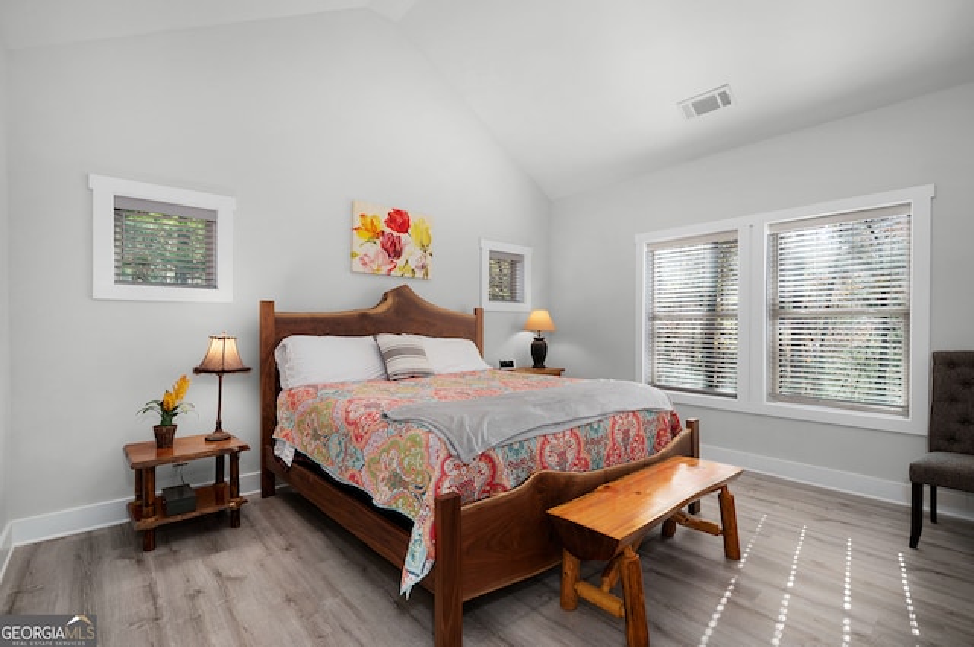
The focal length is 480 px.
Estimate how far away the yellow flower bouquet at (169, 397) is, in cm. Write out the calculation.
Edges: (138, 414), (188, 375)
Physical span: about 35.0 cm
Apparent span = sqrt((188 - 138)^2 + (414 - 375)^2) = 63 px
Depth = focal length * physical span / apparent span = 480 * 35.0 / 63 = 266.7 cm
